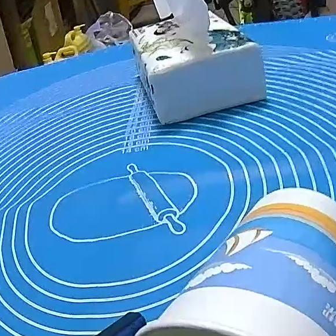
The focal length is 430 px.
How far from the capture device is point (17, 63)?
50.50 inches

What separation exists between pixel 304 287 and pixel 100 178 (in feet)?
0.661

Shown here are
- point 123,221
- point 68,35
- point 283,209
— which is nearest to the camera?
point 283,209

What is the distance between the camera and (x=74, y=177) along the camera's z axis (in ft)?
0.995

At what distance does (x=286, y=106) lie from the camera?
1.048 ft

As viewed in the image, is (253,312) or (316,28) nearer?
(253,312)

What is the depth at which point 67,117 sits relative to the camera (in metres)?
0.392

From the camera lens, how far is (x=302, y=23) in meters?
0.492

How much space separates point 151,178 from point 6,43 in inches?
43.47

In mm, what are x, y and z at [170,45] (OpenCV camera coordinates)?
(-1, -94, 326)

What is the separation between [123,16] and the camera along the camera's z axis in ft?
5.950

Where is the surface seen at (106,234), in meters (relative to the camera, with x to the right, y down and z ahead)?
(-0.035, 0.037, 0.242)

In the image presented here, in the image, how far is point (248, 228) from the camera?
14.5 cm

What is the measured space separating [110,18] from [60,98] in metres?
1.442

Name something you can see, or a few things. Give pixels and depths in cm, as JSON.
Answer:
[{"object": "tissue box", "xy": [197, 77], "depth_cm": 31.3}]

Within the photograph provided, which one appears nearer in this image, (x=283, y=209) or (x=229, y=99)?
(x=283, y=209)

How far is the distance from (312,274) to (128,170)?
19.2 cm

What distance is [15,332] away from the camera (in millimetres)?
196
